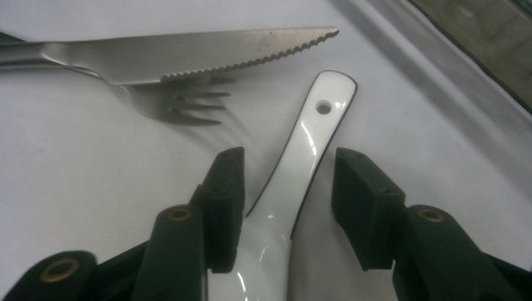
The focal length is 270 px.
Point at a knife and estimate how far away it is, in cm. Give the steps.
Location: (152, 59)
Endpoints: (168, 35), (171, 79)
Apparent size = √((171 − 168)² + (79 − 35)²) = 44 px
Real size ≈ 1.8 cm
Distance from the camera = focal length × real size ÷ apparent size = 270 × 1.8 ÷ 44 = 11.0 cm
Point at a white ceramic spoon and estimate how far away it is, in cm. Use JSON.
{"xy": [255, 282], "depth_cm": 9.1}
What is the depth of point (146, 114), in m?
0.127
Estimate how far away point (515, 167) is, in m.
0.103
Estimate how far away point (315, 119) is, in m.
0.104
